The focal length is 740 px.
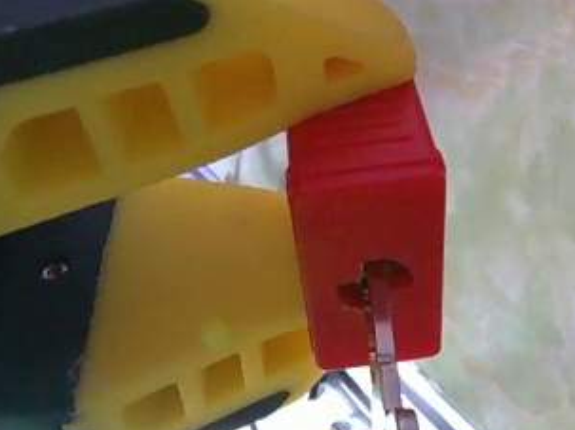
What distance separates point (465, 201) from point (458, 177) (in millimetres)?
12

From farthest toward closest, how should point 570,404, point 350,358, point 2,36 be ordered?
1. point 570,404
2. point 350,358
3. point 2,36

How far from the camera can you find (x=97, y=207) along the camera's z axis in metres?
0.15

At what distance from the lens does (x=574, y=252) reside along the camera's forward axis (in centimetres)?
28.1

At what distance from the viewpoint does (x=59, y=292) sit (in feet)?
0.45

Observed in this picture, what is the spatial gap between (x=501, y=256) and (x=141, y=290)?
0.22 metres

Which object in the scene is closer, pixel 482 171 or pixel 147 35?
pixel 147 35

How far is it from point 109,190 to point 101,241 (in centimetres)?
5.0

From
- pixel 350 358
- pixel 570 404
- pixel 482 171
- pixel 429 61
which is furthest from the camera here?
pixel 429 61

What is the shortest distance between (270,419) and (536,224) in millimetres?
299

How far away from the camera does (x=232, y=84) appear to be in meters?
0.10

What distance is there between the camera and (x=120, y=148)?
3.71 inches

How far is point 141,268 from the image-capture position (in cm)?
13.8

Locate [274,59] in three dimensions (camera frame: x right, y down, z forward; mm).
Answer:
(-2, -20, 94)

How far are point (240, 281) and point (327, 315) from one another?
2.8 cm

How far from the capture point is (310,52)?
0.314 ft

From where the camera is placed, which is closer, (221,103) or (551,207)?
(221,103)

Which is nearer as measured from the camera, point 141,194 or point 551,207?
point 141,194

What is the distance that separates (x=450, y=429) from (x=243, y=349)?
0.853 feet

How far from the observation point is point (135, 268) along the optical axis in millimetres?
138

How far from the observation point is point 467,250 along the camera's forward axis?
1.115 ft

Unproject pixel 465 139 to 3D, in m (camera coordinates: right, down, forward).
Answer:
(0.083, -0.035, 0.336)

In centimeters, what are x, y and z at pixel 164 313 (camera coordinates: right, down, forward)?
(-2.0, 1.7, 13.0)
